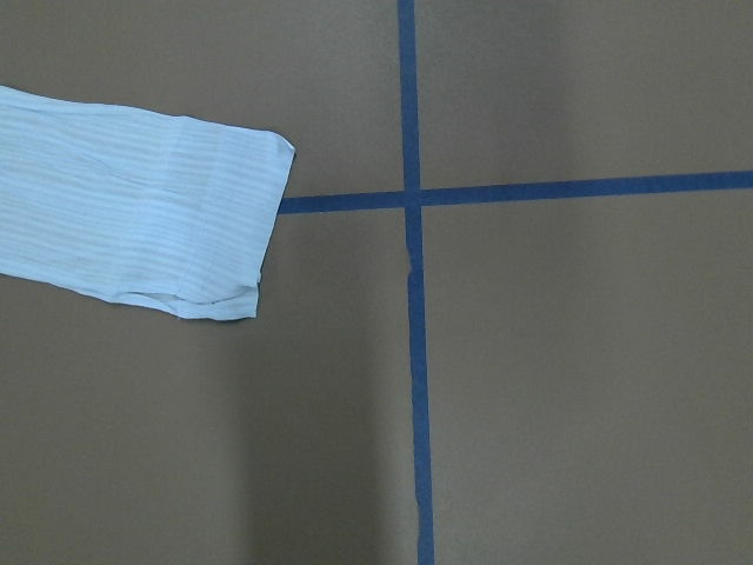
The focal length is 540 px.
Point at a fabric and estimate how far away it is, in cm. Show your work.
Pixel: (137, 206)
Edges: (113, 301), (148, 111)
Size in pixels = √((148 − 113)² + (301 − 111)²) = 193 px
True size ≈ 12.2 cm
Distance = focal length × true size / size in pixels = 540 × 12.2 / 193 = 34.1 cm
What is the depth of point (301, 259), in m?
0.334
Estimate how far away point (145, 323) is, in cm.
34.3
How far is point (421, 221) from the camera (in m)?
0.327
